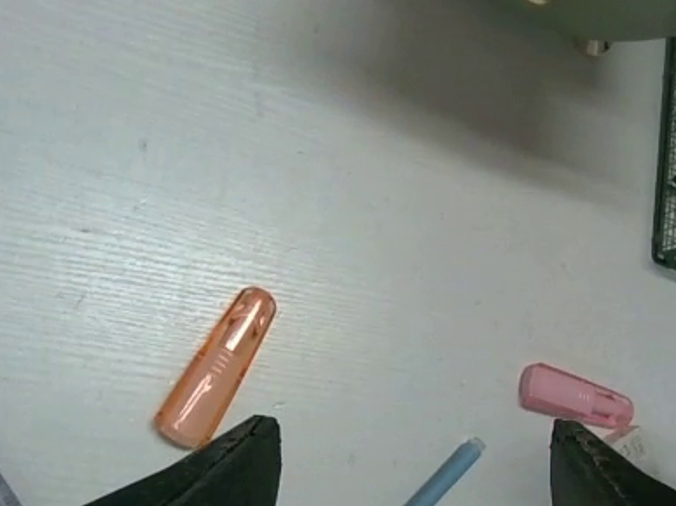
Question: Scanning this image right to left, as in Arabic, would you reach the orange cap seen at (193,410) before or after the centre?
Answer: After.

Question: If the pink cap seen at (558,393) started tipping sideways toward the orange cap seen at (193,410), which side of the pink cap seen at (558,393), right or left as the camera sees it, would need a brace?
Answer: Left.

